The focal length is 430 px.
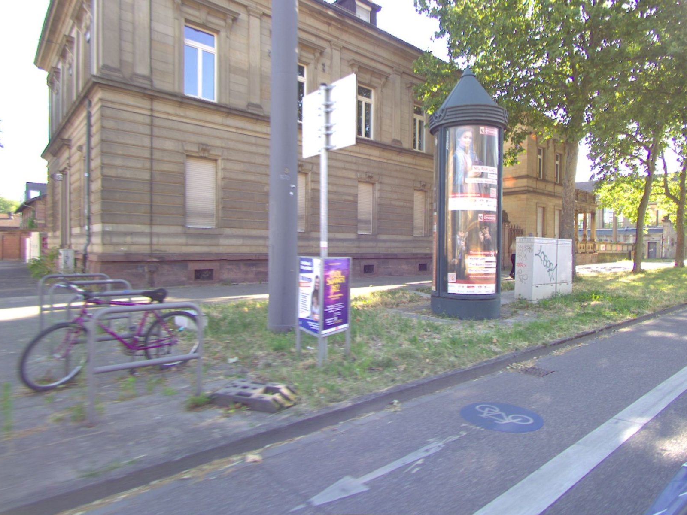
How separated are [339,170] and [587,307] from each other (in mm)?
9867

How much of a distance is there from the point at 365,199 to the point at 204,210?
6.91 metres

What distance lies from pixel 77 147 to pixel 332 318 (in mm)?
10820

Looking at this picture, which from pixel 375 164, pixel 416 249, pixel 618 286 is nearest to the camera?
pixel 618 286

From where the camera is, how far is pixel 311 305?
16.8ft

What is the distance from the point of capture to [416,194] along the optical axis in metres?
19.9

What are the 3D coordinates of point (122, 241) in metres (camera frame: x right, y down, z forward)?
(-6.03, -0.41, 11.80)

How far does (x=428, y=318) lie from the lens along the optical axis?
785cm

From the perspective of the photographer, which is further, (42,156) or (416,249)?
(42,156)

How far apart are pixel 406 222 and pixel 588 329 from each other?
1189cm

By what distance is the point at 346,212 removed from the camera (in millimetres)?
16757

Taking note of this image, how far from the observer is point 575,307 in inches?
391

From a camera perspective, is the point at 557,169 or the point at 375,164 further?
the point at 557,169

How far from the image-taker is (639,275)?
19.4 meters

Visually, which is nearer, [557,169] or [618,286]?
[618,286]

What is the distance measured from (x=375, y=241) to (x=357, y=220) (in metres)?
1.15

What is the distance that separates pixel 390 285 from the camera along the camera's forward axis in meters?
13.5

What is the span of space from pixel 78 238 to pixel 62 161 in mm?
4181

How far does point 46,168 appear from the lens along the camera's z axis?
20.9 meters

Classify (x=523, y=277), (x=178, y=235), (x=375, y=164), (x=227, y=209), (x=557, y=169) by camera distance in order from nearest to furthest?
(x=523, y=277) → (x=178, y=235) → (x=227, y=209) → (x=375, y=164) → (x=557, y=169)

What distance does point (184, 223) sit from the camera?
507 inches

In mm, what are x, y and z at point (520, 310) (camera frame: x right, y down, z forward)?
(4126, 1181, 9822)

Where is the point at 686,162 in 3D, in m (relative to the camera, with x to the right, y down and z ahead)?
(26.22, -7.01, 31.82)
